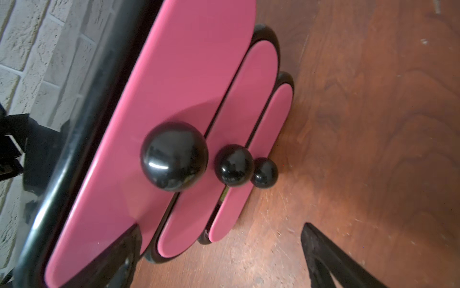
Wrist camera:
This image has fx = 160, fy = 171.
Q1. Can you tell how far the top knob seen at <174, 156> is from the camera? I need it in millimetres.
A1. 68 mm

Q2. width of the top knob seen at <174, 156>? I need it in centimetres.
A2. 2.9 cm

